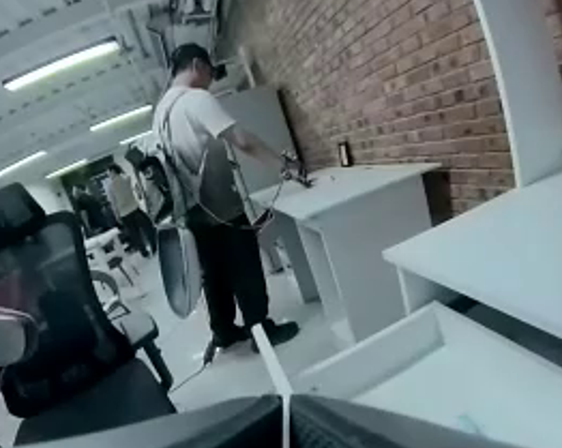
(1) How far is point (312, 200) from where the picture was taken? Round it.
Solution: 1.3 meters.
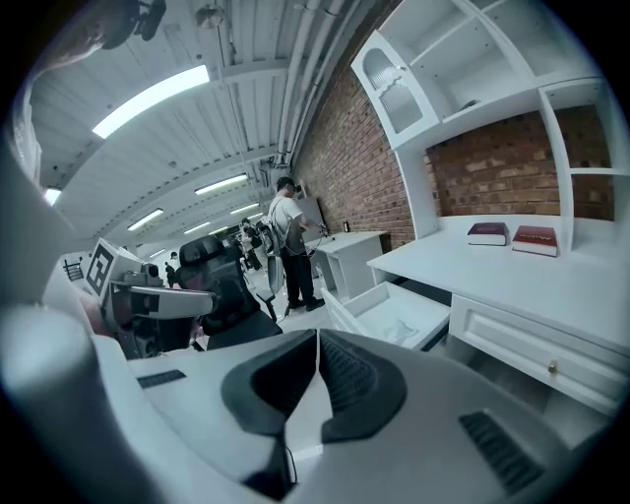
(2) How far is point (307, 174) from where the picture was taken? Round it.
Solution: 2.7 meters.
